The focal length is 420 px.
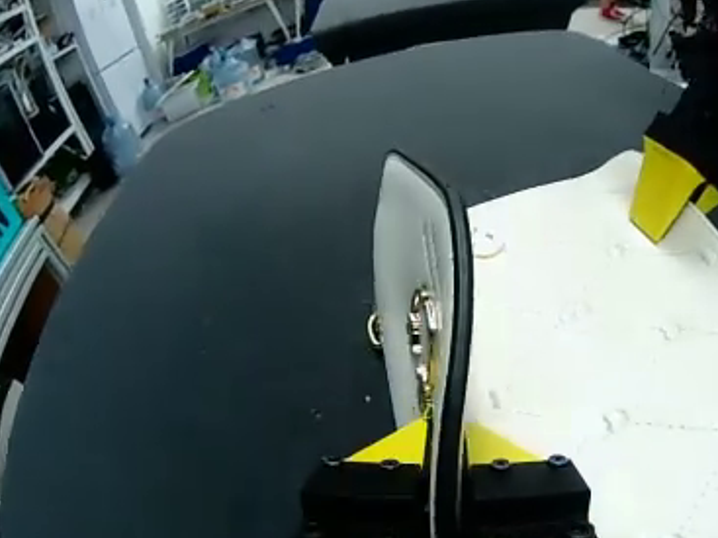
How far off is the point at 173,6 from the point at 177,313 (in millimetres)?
4747

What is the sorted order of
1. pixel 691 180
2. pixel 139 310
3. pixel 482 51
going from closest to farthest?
pixel 691 180 < pixel 139 310 < pixel 482 51

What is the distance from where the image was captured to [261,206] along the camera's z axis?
0.34 m

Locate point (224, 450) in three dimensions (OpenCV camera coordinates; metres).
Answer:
(-0.074, 0.092, 0.193)

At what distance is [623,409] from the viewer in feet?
0.35

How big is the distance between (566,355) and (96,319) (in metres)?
0.36

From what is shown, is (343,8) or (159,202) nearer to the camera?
(159,202)

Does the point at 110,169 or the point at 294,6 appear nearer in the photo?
the point at 110,169

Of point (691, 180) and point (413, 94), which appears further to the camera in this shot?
point (413, 94)

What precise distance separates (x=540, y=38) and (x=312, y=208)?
0.46 metres

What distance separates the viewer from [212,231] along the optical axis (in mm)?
342

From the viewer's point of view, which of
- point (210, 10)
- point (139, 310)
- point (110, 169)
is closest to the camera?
point (139, 310)

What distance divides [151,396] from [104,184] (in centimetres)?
360.2

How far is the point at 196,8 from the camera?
11.810 feet

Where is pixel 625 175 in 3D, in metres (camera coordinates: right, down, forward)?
(0.128, -0.048, 0.169)

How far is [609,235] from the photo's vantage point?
0.15 meters

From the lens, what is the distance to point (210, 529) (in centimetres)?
16.4

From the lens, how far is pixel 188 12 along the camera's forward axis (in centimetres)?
358.3

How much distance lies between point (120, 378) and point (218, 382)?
3.75 inches

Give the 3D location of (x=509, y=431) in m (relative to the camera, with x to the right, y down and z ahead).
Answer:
(0.047, 0.053, 0.121)

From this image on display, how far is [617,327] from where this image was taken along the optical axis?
0.12m

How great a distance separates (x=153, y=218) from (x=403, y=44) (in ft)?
2.48

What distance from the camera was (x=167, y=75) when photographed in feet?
12.36
